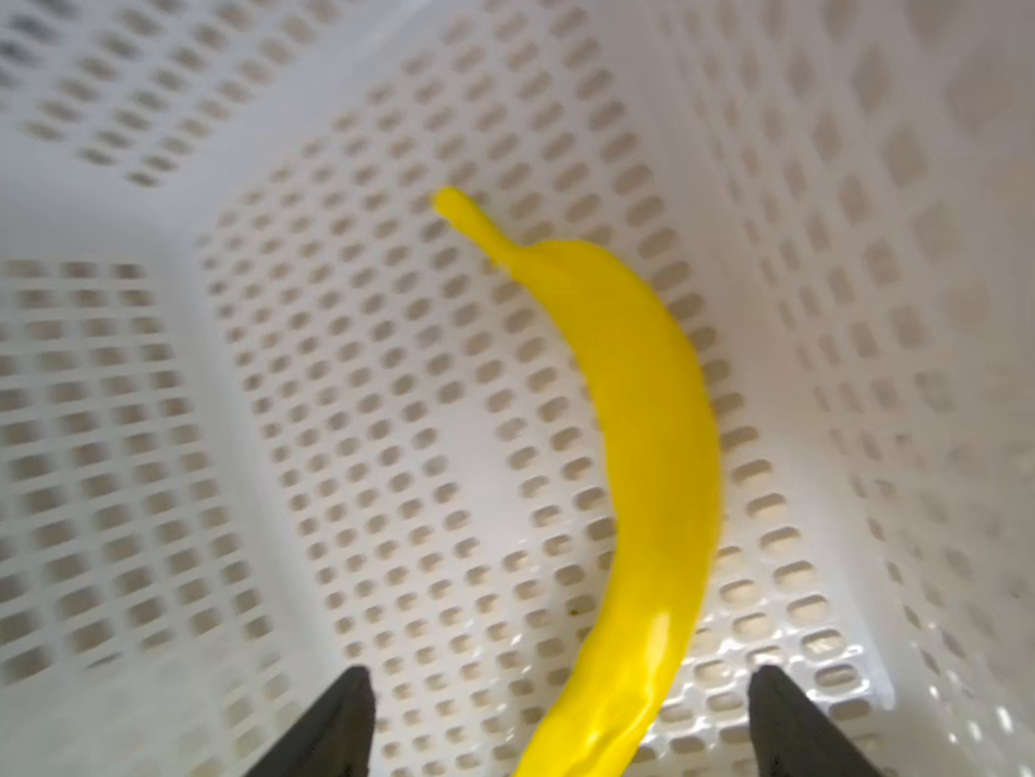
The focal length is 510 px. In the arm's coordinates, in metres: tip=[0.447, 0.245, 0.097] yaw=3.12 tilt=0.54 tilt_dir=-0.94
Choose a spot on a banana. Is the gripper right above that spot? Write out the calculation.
Banana: pixel (624, 335)
Going straight down, the gripper lands at: (634, 590)
Offset right in the image ≈ -0.003 m
Offset up in the image ≈ 0.069 m
Image right, in the arm's axes = (cos(yaw), sin(yaw)) = (cos(3.12), sin(3.12)) = (-1.000, 0.022)
Image up, in the arm's axes = (-sin(yaw), cos(yaw)) = (-0.022, -1.000)
Move = offset right × image right + offset up × image up = -0.003 × (-1.000, 0.022) + 0.069 × (-0.022, -1.000) = (0.001, -0.069) m
Target = tip + move = (0.447, 0.245) + (0.001, -0.069) = (0.448, 0.176) m
Distance to move = √(0.001² + (-0.069)²) = 0.069 m
Lined up (within 0.02 m)? 0.069 ≥ 0.02, so no
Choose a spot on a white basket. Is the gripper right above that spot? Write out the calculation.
White basket: pixel (223, 441)
Going straight down, the gripper lands at: (634, 590)
Offset right in the image ≈ -0.167 m
Offset up in the image ≈ 0.035 m
Image right, in the arm's axes = (cos(yaw), sin(yaw)) = (cos(3.12), sin(3.12)) = (-1.000, 0.022)
Image up, in the arm's axes = (-sin(yaw), cos(yaw)) = (-0.022, -1.000)
Move = offset right × image right + offset up × image up = -0.167 × (-1.000, 0.022) + 0.035 × (-0.022, -1.000) = (0.166, -0.039) m
Target = tip + move = (0.447, 0.245) + (0.166, -0.039) = (0.613, 0.206) m
Distance to move = √(0.166² + (-0.039)²) = 0.171 m
Lined up (within 0.02 m)? 0.171 ≥ 0.02, so no
